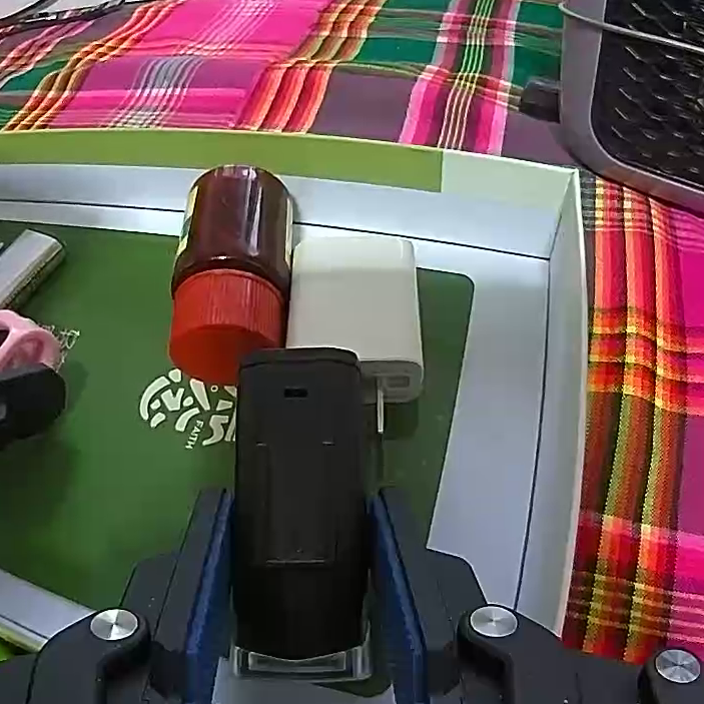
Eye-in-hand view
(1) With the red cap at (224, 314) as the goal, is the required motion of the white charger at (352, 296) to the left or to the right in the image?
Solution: left
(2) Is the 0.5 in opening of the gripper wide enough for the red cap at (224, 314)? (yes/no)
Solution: no
